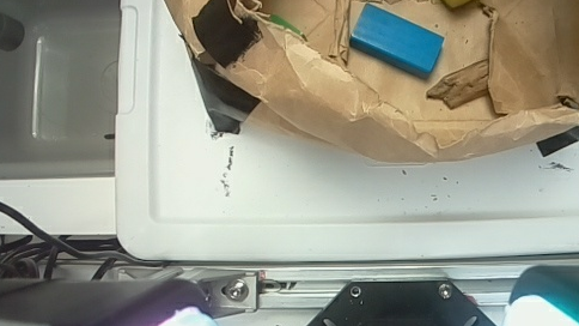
Of the white lid at 391,200 and the grey sink at 44,74, the one sitting further away is the grey sink.
distance from the blue block at 397,38 to the grey sink at 44,74 is roughly 15 inches
The scene depth at the blue block at 397,38 is 11 inches.
